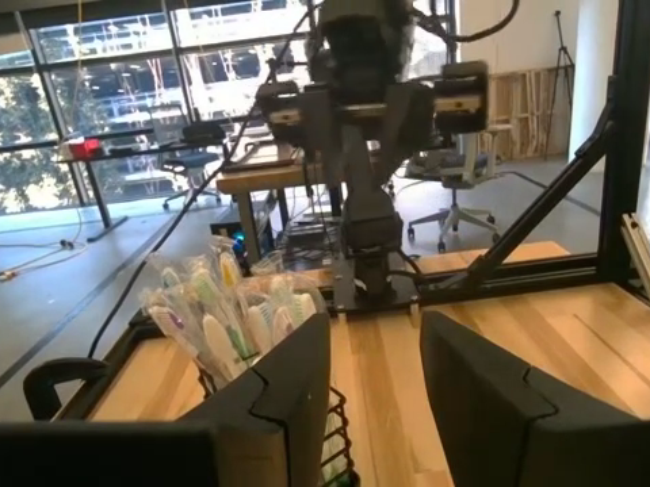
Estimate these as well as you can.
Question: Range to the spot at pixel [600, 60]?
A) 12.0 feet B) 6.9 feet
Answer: A

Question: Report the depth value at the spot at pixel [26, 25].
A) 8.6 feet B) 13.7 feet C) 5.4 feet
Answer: B

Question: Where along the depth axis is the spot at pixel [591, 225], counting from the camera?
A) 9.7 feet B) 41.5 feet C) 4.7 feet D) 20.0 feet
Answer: A

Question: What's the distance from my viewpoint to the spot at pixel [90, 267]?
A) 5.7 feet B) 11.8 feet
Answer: B

